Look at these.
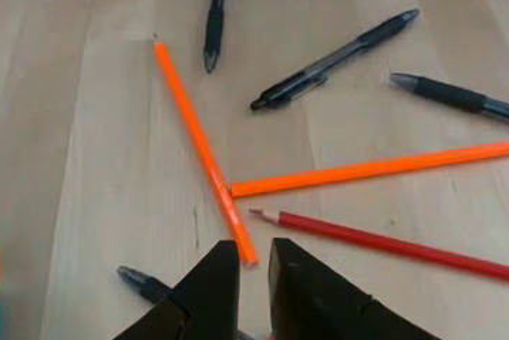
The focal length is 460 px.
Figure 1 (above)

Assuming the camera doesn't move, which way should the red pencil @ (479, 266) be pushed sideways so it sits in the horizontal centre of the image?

left

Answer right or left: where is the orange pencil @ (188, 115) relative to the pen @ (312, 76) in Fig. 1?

left

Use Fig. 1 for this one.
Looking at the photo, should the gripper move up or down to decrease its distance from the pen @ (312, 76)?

up

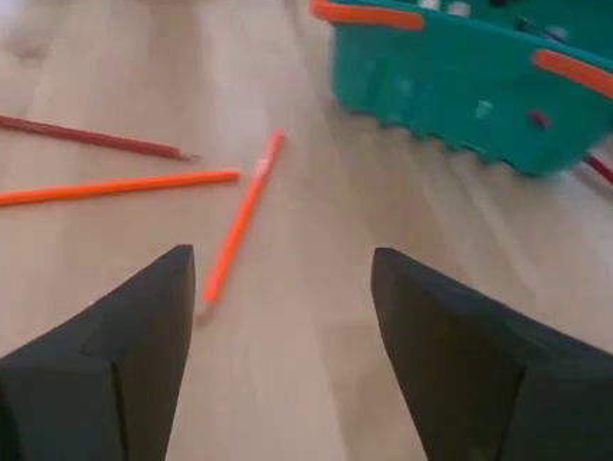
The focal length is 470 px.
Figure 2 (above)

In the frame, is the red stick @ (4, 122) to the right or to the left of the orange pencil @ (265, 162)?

left

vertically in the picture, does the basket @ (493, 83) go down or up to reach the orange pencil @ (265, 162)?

down

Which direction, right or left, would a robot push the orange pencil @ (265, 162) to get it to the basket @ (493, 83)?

right

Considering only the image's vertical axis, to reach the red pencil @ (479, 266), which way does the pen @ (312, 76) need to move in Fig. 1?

down

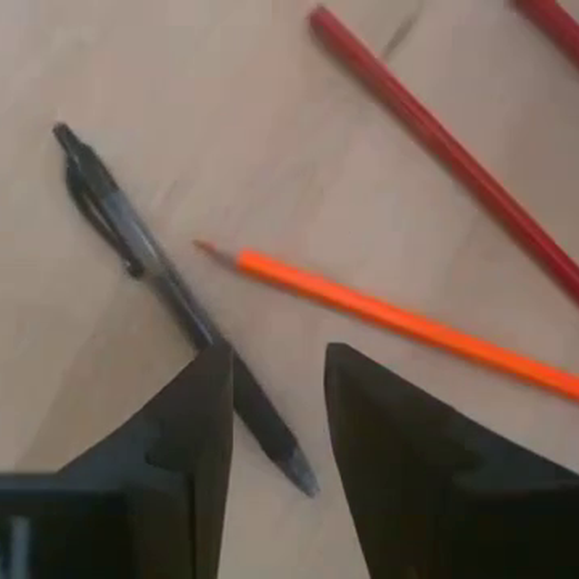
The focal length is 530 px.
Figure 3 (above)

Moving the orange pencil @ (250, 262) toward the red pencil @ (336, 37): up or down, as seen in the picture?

up

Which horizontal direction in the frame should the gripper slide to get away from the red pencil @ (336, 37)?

left

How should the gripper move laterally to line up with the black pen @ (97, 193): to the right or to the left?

left

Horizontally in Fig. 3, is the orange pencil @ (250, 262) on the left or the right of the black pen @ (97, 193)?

right

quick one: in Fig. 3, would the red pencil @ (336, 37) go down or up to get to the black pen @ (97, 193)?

down

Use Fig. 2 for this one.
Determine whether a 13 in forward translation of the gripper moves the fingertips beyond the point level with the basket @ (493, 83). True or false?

true

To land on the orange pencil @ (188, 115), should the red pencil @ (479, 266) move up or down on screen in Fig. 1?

up

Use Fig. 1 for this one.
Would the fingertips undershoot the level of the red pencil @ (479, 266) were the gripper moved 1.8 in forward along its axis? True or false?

true

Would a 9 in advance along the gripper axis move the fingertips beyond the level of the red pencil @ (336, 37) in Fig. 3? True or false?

true

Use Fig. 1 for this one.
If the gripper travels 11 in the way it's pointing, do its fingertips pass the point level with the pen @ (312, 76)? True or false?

true

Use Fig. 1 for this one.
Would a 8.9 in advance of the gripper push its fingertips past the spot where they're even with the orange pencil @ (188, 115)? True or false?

true

